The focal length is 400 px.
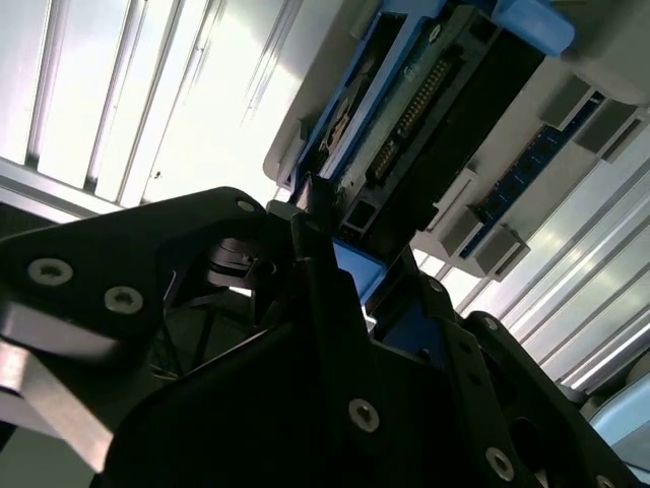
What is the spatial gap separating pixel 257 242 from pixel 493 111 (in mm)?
72

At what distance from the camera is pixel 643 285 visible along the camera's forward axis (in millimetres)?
358

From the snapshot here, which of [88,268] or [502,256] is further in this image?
[502,256]

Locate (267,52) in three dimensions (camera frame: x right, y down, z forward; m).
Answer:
(-0.035, -0.117, 0.249)

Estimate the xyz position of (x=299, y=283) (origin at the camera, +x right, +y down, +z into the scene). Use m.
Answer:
(-0.006, 0.010, 0.095)

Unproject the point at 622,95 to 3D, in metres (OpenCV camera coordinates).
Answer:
(0.097, -0.047, 0.129)

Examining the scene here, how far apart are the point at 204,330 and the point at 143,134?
1.132 metres

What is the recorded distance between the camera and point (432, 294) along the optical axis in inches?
4.78

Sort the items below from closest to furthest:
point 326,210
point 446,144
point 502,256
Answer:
1. point 446,144
2. point 326,210
3. point 502,256

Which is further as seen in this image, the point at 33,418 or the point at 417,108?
the point at 417,108

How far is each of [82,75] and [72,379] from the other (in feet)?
0.834

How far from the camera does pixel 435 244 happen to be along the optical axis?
31.5 cm

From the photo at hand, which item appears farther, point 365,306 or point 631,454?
point 631,454

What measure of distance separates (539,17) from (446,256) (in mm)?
243

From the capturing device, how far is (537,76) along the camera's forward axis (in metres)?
0.254

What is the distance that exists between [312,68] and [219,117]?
70 mm

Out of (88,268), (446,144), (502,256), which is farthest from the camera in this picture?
(502,256)

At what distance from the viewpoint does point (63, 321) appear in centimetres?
6.1

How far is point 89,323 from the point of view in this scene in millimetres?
62

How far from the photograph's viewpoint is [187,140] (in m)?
0.277

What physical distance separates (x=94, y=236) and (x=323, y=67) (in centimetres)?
20.7

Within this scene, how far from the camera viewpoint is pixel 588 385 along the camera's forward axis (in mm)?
426

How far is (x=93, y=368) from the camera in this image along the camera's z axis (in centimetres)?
6.5
